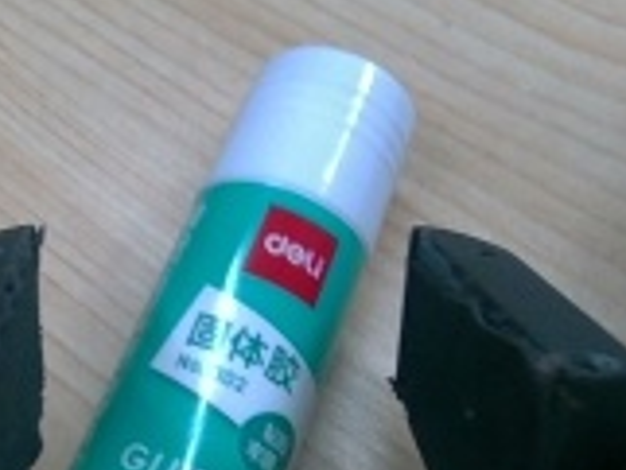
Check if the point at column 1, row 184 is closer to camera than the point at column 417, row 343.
No
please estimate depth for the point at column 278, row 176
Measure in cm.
11.1 centimetres
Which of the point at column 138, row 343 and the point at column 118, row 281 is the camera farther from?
The point at column 118, row 281
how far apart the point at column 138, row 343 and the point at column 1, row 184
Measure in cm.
5.5 centimetres
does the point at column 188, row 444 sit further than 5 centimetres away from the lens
Yes
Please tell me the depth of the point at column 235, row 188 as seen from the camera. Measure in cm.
11.1 centimetres
